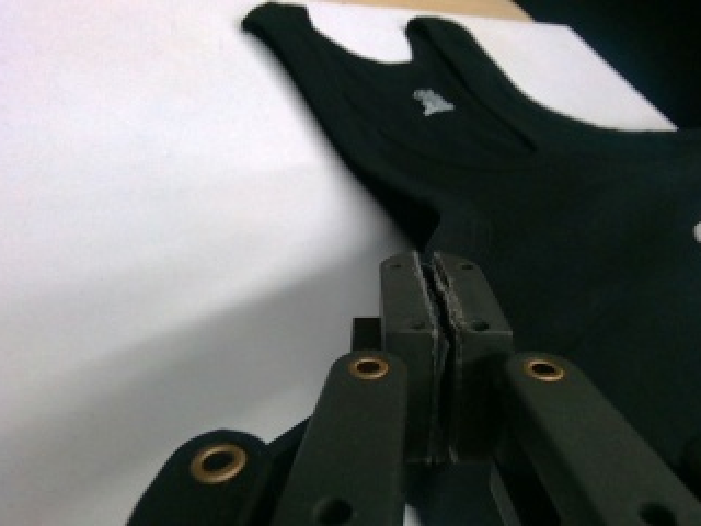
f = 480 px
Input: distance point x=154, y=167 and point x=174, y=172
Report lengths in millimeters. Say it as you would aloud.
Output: eight millimetres
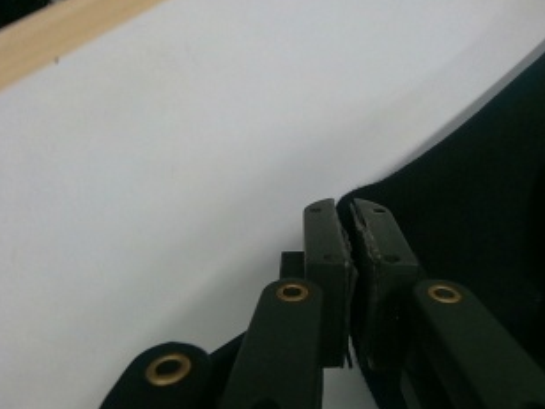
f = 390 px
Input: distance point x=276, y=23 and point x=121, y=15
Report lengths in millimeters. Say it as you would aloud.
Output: one hundred forty-one millimetres
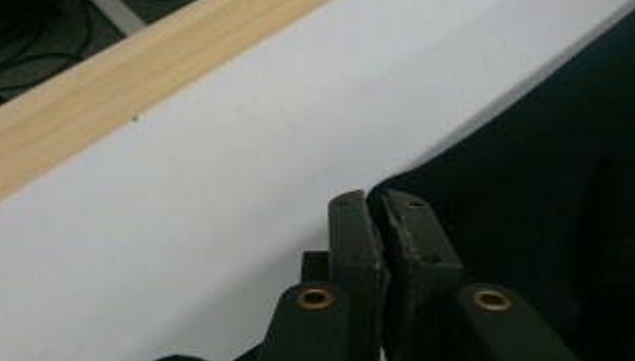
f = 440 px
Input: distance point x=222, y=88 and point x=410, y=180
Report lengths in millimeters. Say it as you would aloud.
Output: one hundred thirty-eight millimetres
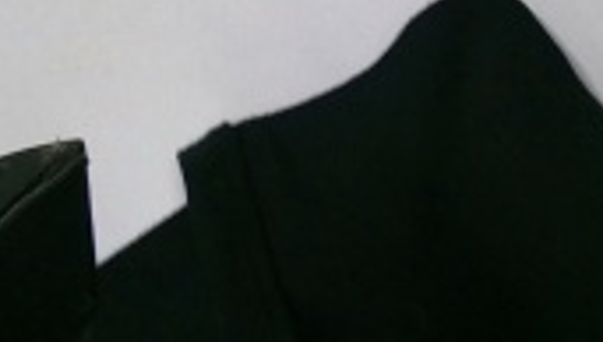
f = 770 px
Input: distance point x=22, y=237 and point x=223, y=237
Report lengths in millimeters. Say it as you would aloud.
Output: one hundred twenty-four millimetres
